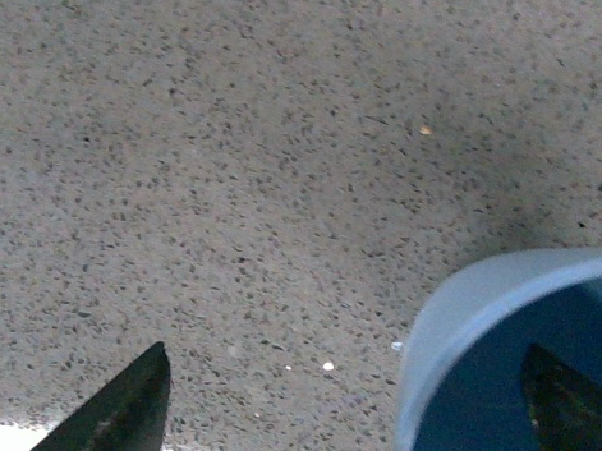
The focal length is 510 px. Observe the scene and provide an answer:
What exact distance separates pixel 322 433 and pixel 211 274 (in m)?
0.07

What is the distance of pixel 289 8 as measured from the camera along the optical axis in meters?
0.20

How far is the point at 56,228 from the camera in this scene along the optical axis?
0.670ft

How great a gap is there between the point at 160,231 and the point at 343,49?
3.84 inches

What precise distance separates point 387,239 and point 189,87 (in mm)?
95

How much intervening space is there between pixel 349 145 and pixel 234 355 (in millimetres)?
91

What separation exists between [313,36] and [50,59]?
0.11m

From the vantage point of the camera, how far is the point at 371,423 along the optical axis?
18.6 cm

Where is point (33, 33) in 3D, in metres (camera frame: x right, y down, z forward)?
(-0.109, -0.078, 0.208)

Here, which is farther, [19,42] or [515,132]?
[19,42]

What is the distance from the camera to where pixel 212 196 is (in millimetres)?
196

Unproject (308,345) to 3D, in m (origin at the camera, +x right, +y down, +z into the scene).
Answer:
(0.003, 0.045, 0.190)

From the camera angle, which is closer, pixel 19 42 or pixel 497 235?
pixel 497 235

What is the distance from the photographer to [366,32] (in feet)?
0.63

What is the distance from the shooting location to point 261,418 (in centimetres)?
19.2

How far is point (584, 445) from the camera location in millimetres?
79

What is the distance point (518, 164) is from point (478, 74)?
35 millimetres

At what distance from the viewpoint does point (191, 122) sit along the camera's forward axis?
0.20 metres

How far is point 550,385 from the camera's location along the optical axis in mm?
88

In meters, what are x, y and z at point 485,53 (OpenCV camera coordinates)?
(0.065, -0.061, 0.185)

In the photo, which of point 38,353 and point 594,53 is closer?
point 594,53
